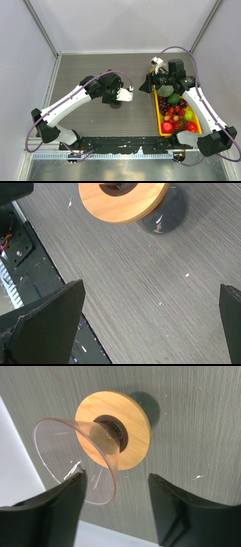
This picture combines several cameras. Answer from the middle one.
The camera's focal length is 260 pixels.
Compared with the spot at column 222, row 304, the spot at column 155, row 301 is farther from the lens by 270 mm.
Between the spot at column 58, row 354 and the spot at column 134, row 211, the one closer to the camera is the spot at column 58, row 354.
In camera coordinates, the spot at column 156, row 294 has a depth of 408 mm.
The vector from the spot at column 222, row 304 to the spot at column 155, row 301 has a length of 271 mm.
